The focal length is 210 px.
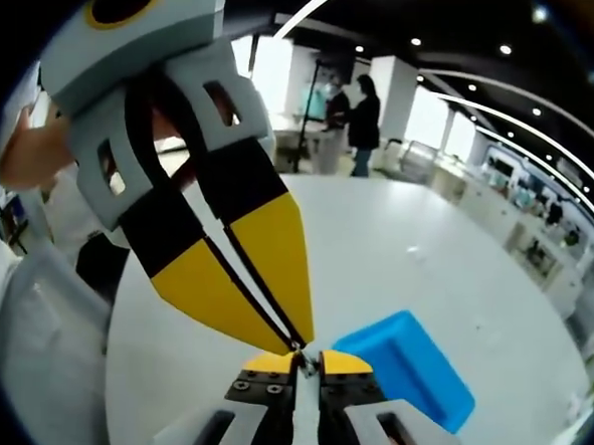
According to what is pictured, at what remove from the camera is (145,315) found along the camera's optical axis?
22.8cm

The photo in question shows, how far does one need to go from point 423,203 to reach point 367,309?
0.640 meters

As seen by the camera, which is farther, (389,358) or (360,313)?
(360,313)

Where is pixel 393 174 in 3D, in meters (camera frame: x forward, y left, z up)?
(2.280, -1.132, 0.594)

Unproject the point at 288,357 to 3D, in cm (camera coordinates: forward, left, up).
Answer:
(8.5, 0.5, -6.3)

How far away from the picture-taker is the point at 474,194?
1.648 meters

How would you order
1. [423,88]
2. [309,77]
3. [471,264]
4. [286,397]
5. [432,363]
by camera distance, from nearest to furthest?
[286,397] < [432,363] < [471,264] < [309,77] < [423,88]

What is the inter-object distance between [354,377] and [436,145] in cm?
487.7

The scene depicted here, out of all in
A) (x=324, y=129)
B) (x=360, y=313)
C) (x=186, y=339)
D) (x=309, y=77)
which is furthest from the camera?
(x=324, y=129)

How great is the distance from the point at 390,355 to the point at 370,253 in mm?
229

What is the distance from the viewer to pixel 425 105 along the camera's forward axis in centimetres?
308.0

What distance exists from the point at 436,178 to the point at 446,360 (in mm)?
2663

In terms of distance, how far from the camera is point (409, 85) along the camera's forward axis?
2.662 metres

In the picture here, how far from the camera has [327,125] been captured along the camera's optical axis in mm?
1946

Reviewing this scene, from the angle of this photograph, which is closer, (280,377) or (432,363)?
(280,377)

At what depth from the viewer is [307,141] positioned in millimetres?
2070

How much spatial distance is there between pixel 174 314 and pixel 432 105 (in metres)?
4.754

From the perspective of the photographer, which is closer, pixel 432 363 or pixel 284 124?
pixel 432 363

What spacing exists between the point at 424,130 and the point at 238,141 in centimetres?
454.7

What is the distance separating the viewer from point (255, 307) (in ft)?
0.219

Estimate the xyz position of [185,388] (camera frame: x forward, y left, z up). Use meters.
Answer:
(0.162, 0.135, -0.187)

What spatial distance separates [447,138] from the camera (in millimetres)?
3492

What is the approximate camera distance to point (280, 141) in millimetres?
2232
